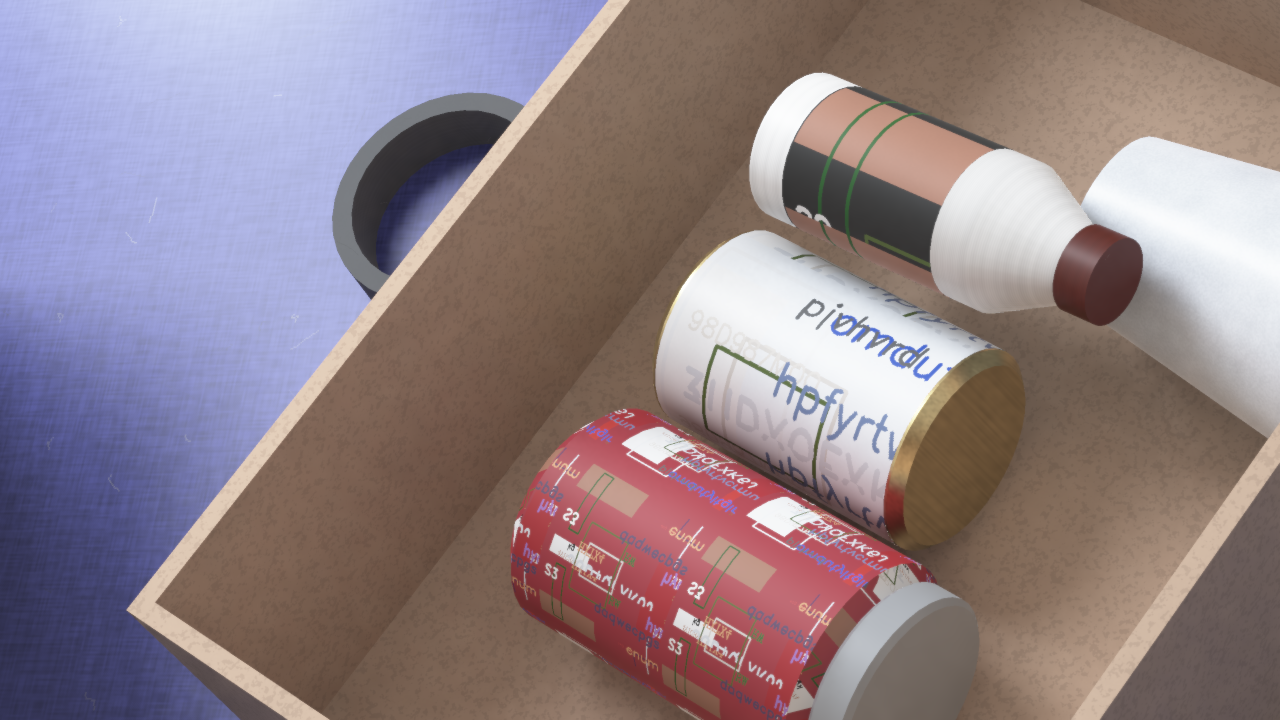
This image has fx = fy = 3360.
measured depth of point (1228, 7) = 116.5 centimeters
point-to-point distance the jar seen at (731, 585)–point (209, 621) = 18.0 centimeters
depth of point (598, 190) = 118.6 centimeters
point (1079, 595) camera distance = 111.9 centimeters
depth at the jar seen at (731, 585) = 107.0 centimeters
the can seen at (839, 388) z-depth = 110.2 centimeters
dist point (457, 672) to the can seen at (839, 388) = 18.2 centimeters
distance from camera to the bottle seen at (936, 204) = 108.4 centimeters
